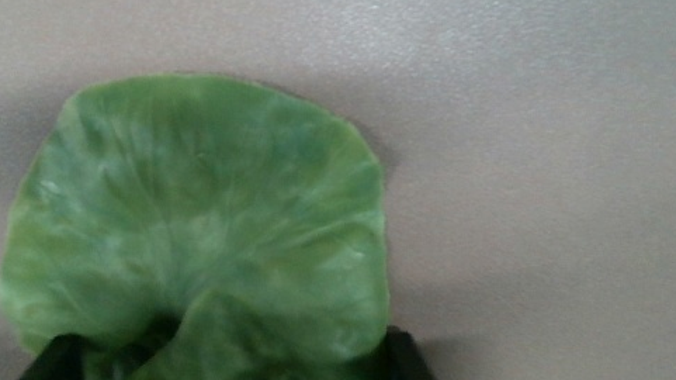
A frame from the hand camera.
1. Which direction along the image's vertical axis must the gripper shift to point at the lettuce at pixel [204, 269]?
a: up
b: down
a
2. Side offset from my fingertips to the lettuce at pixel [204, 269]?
left: 0.6 centimeters
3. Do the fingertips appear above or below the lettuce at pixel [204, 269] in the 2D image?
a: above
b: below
b
